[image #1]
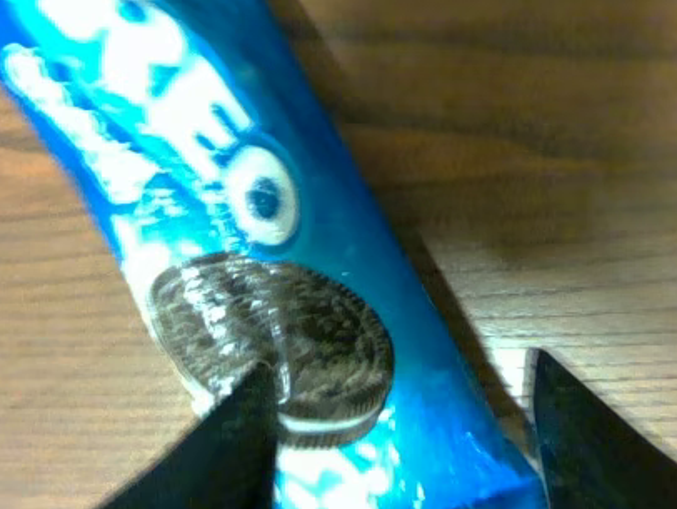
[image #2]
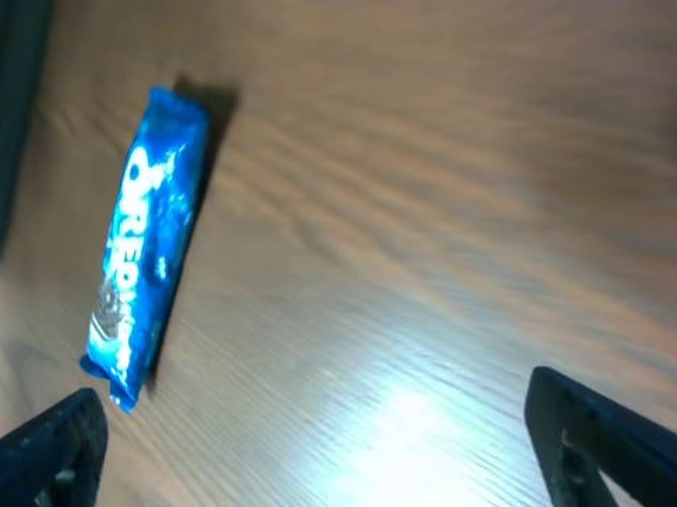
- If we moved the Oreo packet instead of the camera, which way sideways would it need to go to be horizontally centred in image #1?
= right
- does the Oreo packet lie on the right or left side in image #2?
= left
